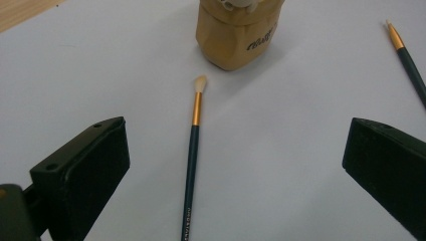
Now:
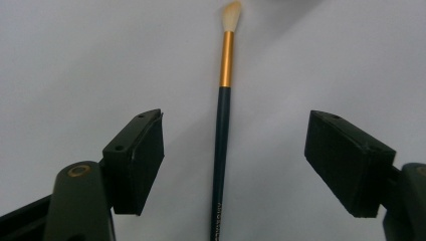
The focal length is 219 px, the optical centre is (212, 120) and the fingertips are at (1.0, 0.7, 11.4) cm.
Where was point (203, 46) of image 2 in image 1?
[181, 101]
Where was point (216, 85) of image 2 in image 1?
[189, 125]
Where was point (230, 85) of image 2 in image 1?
[199, 125]
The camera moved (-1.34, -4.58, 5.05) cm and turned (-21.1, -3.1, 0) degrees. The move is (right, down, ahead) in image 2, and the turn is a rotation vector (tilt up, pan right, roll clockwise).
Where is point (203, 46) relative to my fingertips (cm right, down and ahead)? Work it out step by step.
In image 1: (181, 101)
Lens distortion: small
Without the rotation = (181, 101) rotated by (21.1, 3.1, 0) degrees = (190, 13)
Shift in y = 13 − 46 = -33 px
Pixels from centre = 13 − 120 = -107 px
Depth = (focal length × move down − pixels from centre × move ahead) ÷ shift = (219 × (-4.58) − (-107) × 5.05) ÷ (-33) = (-1003.02 − (-540.35)) ÷ (-33) = -462.67 ÷ (-33) = 14.0 cm
Right of the camera = (x − centre x) × depth ÷ focal length = (203 − 212) × 14.0 ÷ 219 = -0.6 cm
Down from the camera = (y − centre y) × depth ÷ focal length = (46 − 120) × 14.0 ÷ 219 = -4.7 cm
From the fingertips = (right, down, depth) − fingertips = (-0.6, -4.7, 14.0) − (1.0, 0.7, 11.4) = (-1.6, -5.4, 2.6) cm
Between the fingers? no
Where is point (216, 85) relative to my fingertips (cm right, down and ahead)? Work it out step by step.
In image 1: (189, 125)
Lens distortion: small
Without the rotation = (189, 125) rotated by (21.1, 3.1, 0) degrees = (200, 41)
Shift in y = 41 − 85 = -44 px
Pixels from centre = 41 − 120 = -79 px
Depth = (focal length × move down − pixels from centre × move ahead) ÷ shift = (219 × (-4.58) − (-79) × 5.05) ÷ (-44) = (-1003.02 − (-398.95)) ÷ (-44) = -604.07 ÷ (-44) = 13.7 cm
Right of the camera = (x − centre x) × depth ÷ focal length = (216 − 212) × 13.7 ÷ 219 = 0.3 cm
Down from the camera = (y − centre y) × depth ÷ focal length = (85 − 120) × 13.7 ÷ 219 = -2.2 cm
From the fingertips = (right, down, depth) − fingertips = (0.3, -2.2, 13.7) − (1.0, 0.7, 11.4) = (-0.7, -2.9, 2.3) cm
Between the fingers? no
